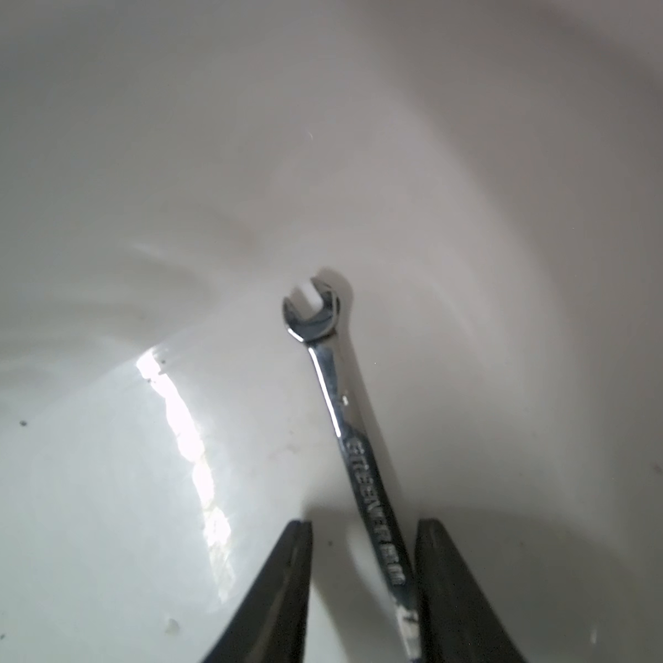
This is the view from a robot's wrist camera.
Before grasping the wrench at [315, 330], what lateral and vertical alignment move is needed? Give it in metres. Roughly is fine.

Left by 0.01 metres, then up by 0.05 metres

Forward distance along the gripper's axis, fingertips to the wrench at [315, 330]? Give it in metres. Roughly is fine.

0.02 metres

